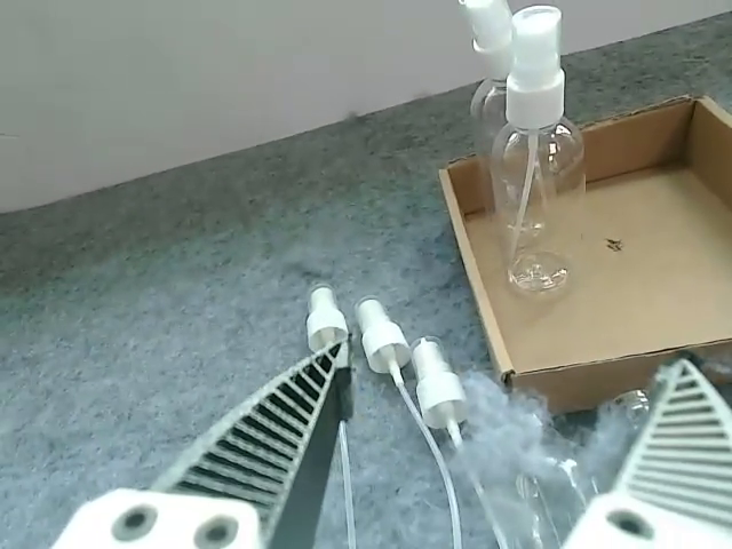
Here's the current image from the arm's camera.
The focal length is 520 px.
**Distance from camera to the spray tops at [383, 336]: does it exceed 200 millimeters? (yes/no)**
yes

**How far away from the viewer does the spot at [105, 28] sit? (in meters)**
0.402

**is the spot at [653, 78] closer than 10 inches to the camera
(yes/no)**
no

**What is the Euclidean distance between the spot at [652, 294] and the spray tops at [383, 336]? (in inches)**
5.3

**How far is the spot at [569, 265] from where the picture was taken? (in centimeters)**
27.9

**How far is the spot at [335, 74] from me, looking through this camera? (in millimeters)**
435

